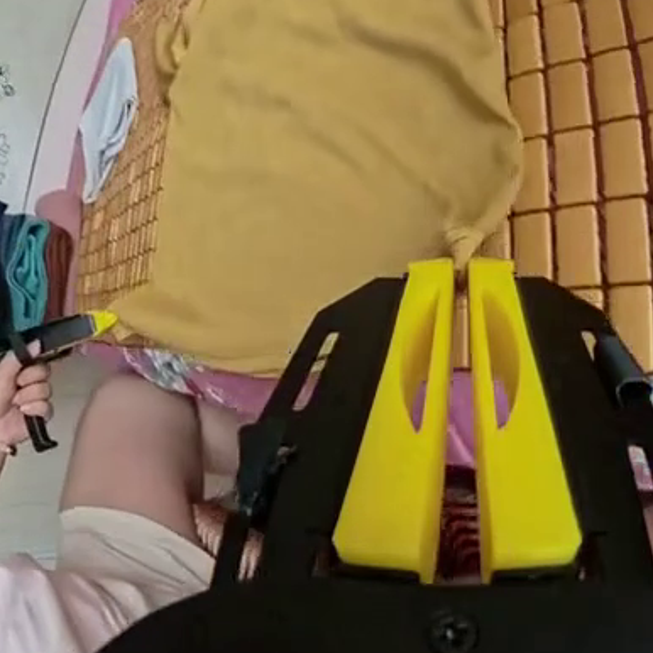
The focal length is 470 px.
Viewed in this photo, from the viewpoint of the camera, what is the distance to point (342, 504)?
0.227 feet

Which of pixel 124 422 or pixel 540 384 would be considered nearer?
pixel 540 384

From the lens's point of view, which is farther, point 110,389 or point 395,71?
point 110,389

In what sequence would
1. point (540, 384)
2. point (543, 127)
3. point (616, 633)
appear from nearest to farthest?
point (616, 633) → point (540, 384) → point (543, 127)

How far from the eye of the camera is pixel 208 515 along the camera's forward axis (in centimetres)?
51.6

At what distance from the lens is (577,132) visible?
0.196 m

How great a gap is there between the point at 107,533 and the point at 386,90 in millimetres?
487

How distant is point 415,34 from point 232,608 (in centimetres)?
31.4

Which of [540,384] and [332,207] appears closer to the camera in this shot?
[540,384]

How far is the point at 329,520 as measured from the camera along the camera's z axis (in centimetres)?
6.8

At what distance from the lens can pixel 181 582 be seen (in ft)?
1.393

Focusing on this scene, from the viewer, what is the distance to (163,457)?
22.32 inches

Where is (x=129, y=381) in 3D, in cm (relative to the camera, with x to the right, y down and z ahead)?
(-28.9, 8.3, 68.2)

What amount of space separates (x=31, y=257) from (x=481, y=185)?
0.917m

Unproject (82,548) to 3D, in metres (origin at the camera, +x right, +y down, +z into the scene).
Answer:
(-0.256, 0.223, 0.437)

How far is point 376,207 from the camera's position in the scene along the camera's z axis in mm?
292

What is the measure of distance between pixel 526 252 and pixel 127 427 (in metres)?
0.547

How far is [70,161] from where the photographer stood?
1242 millimetres

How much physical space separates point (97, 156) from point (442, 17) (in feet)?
2.569

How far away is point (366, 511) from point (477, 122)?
234 millimetres

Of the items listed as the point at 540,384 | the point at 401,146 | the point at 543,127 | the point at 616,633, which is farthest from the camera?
the point at 401,146

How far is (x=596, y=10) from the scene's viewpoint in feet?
0.602

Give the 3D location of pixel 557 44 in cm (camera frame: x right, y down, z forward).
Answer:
(11.7, -15.0, 20.2)
